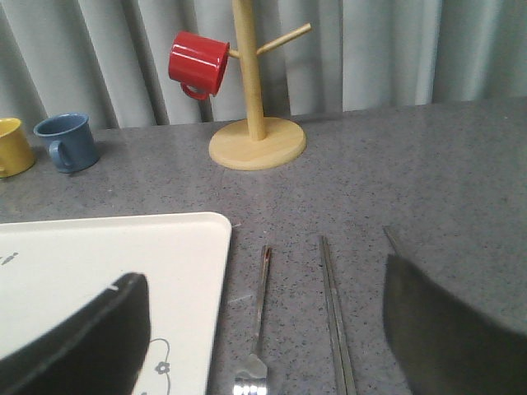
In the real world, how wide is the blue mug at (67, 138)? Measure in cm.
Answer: 6.5
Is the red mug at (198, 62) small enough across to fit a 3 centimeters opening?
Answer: No
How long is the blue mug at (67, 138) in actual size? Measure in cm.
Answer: 9.2
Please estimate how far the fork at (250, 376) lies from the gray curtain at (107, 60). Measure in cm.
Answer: 54.7
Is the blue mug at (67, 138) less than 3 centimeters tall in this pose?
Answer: No
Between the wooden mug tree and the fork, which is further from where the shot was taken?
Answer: wooden mug tree
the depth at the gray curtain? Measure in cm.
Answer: 66.0
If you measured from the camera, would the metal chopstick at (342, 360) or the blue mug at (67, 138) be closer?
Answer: metal chopstick
